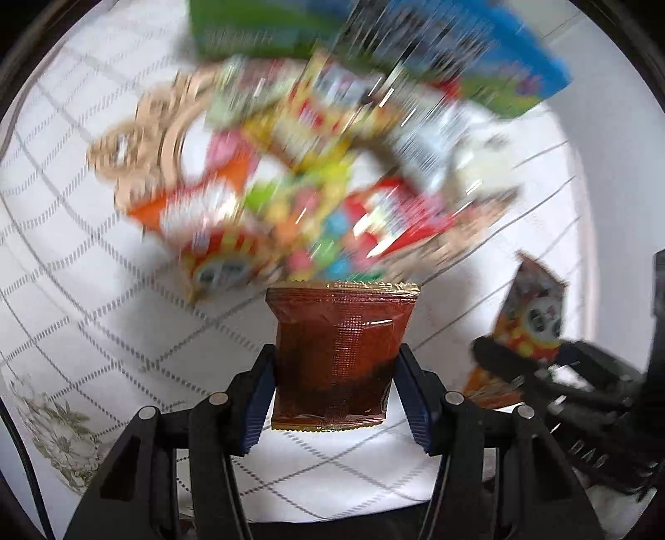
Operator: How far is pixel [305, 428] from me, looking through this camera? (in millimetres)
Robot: Roughly 106 millimetres from the viewpoint.
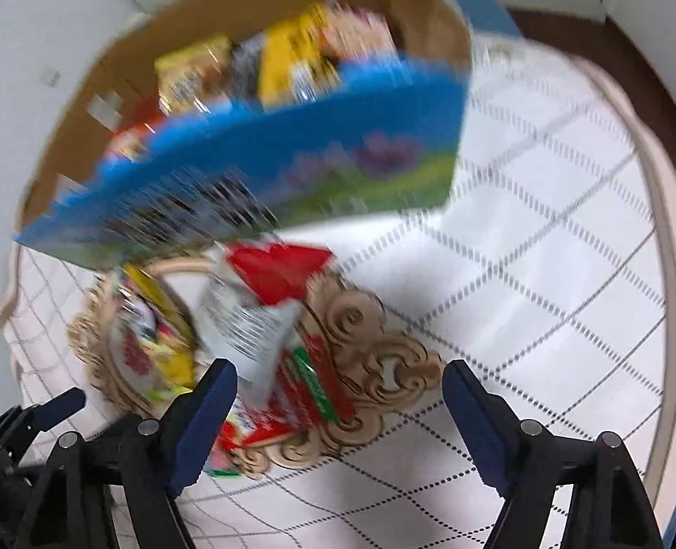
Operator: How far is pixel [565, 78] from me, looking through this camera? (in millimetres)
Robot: Roughly 197 millimetres from the viewpoint.
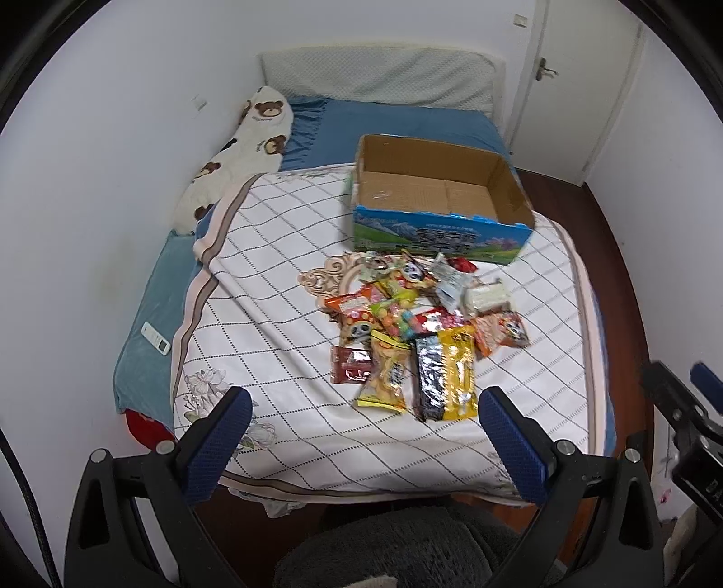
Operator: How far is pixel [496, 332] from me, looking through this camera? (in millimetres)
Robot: Roughly 438 millimetres from the viewpoint.
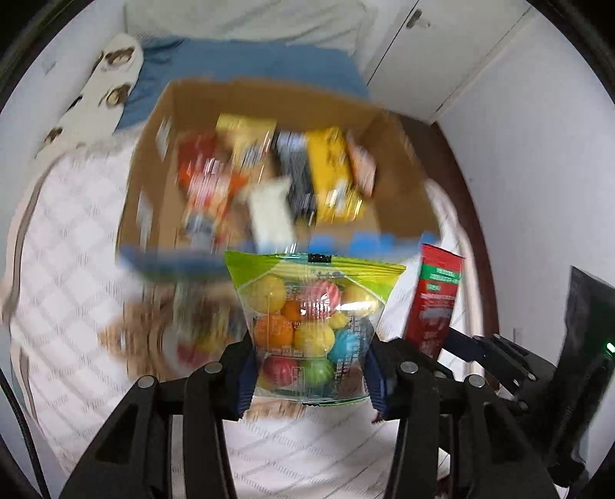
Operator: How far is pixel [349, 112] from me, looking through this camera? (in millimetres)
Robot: Roughly 320 millimetres from the viewpoint.
